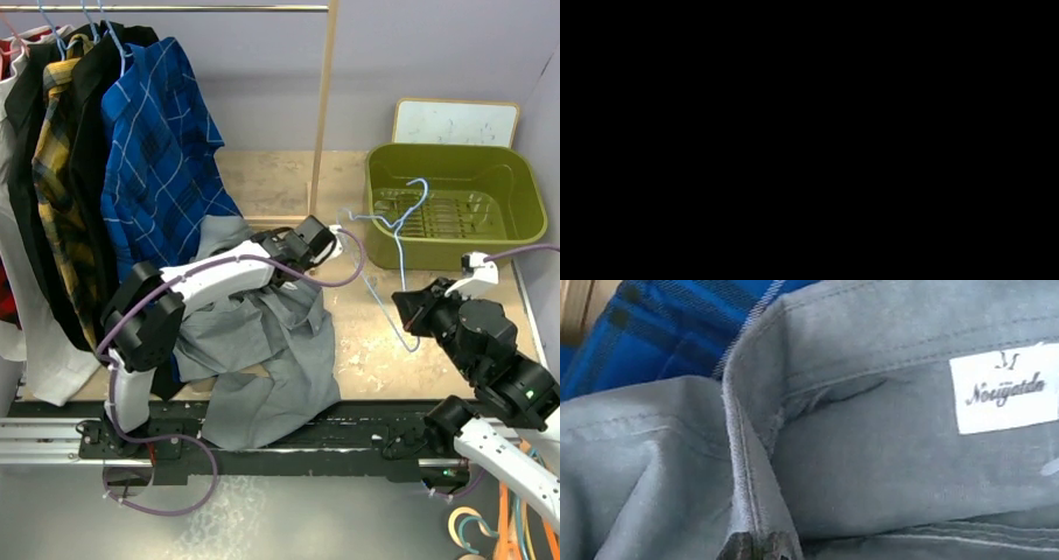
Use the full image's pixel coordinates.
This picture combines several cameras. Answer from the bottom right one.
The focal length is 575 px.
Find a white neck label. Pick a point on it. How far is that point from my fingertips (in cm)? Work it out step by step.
Where the fingertips would meet: at (762, 543), depth ≈ 14.8 cm
White neck label: at (1008, 388), depth ≈ 16.0 cm
Ahead = object depth - fingertip depth = 16.0 - 14.8 = 1.2 cm
Right of the fingertips ≈ 6.8 cm
Down from the fingertips ≈ -4.1 cm
Straight-line distance = √(ahead² + right² + down²) = √(1.2² + 6.8² + (-4.1)²) = 8.0 cm
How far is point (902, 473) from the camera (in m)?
0.175
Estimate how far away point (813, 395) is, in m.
0.184
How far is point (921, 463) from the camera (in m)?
0.173
